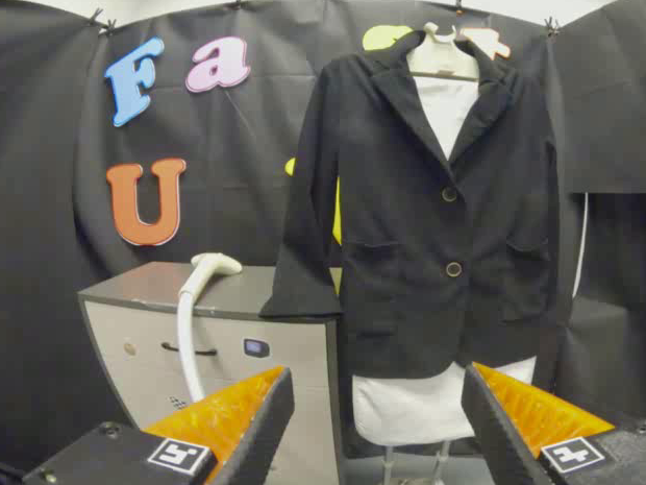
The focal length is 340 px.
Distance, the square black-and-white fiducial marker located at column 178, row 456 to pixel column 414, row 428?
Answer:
591 mm
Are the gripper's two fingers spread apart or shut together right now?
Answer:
The gripper is open, with its fingers spread apart.
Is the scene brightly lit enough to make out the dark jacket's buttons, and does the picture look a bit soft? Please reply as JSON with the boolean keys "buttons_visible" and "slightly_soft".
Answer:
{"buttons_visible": true, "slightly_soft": true}
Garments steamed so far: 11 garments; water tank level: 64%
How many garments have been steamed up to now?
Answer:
11 garments
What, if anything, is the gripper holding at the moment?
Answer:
Nothing at all
